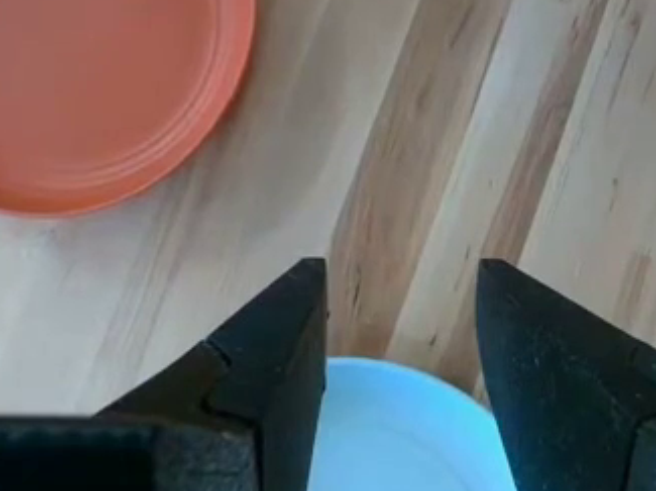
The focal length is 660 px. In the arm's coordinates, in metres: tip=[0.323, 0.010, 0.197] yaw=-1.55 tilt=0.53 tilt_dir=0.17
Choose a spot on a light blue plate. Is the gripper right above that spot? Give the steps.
Light blue plate: pixel (410, 473)
Going straight down, the gripper lands at: (411, 292)
Error right in the image ~ -0.002 m
Error up in the image ~ -0.083 m
Image right, in the arm's axes = (cos(yaw), sin(yaw)) = (cos(-1.55), sin(-1.55)) = (0.021, -1.000)
Image up, in the arm's axes = (-sin(yaw), cos(yaw)) = (1.000, 0.021)
Move = error right * image right + error up * image up = -0.002 * (0.021, -1.000) + (-0.083) * (1.000, 0.021) = (-0.083, 0.000) m
Target = tip + move = (0.323, 0.010) + (-0.083, 0.000) = (0.240, 0.010) m
Distance to move = sqrt((-0.083)**2 + 0.000**2) = 0.083 m
Lined up (within 0.02 m)? 0.083 >= 0.02, so no
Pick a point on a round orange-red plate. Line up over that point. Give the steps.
Round orange-red plate: pixel (59, 11)
Going straight down, the gripper lands at: (411, 292)
Error right in the image ~ -0.180 m
Error up in the image ~ 0.145 m
Image right, in the arm's axes = (cos(yaw), sin(yaw)) = (cos(-1.55), sin(-1.55)) = (0.021, -1.000)
Image up, in the arm's axes = (-sin(yaw), cos(yaw)) = (1.000, 0.021)
Move = error right * image right + error up * image up = -0.180 * (0.021, -1.000) + 0.145 * (1.000, 0.021) = (0.141, 0.183) m
Target = tip + move = (0.323, 0.010) + (0.141, 0.183) = (0.464, 0.193) m
Distance to move = sqrt(0.141**2 + 0.183**2) = 0.231 m
Lined up before the move (within 0.02 m)? 0.231 >= 0.02, so no
